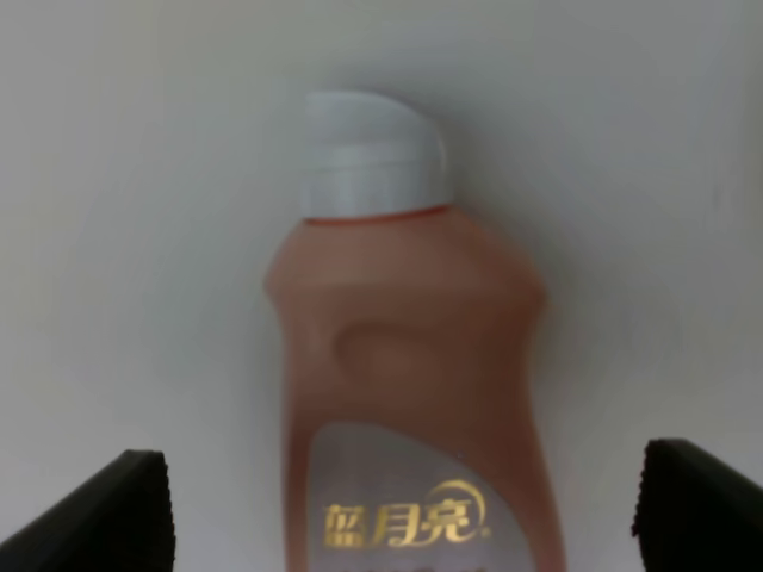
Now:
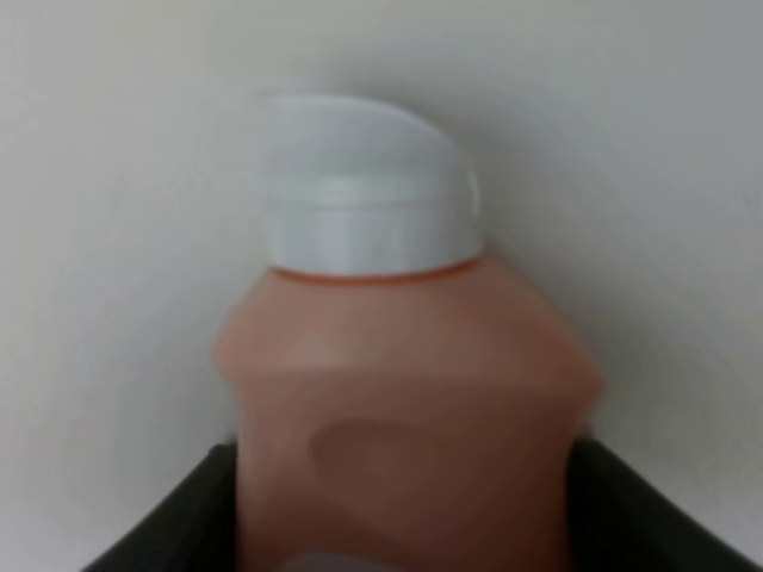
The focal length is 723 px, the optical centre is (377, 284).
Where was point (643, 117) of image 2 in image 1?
[619, 103]
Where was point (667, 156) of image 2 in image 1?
[640, 132]
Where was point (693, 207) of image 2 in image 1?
[664, 171]
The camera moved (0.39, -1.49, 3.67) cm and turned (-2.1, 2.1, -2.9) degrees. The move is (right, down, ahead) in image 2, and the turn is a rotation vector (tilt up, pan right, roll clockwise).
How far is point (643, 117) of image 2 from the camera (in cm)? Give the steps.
Match in image 1: (619, 103)
Lens distortion: small
Without the rotation = (619, 103) rotated by (2.1, -2.1, 2.9) degrees = (601, 89)
Disparity in x = 601 - 643 = -42 px
Pixels from centre = 601 - 377 = 224 px
Depth = (focal length * move right - pixels from centre * move ahead) / disparity = (723 * 0.39 - 224 * 3.67) / (-42) = (281.97 - 822.08) / (-42) = -540.11 / (-42) = 12.9 cm
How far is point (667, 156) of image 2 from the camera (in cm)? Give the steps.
Match in image 1: (640, 132)
Lens distortion: small
Without the rotation = (640, 132) rotated by (2.1, -2.1, 2.9) degrees = (620, 119)
Disparity in x = 620 - 667 = -47 px
Pixels from centre = 620 - 377 = 243 px
Depth = (focal length * move right - pixels from centre * move ahead) / disparity = (723 * 0.39 - 243 * 3.67) / (-47) = (281.97 - 891.81) / (-47) = -609.84 / (-47) = 13.0 cm
